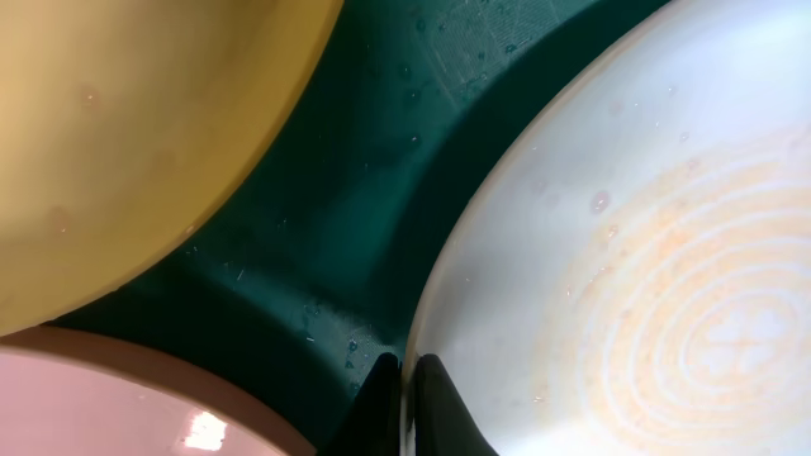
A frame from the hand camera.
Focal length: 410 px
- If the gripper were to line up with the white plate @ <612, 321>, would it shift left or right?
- My answer: right.
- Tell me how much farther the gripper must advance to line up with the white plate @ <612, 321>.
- About 18mm.
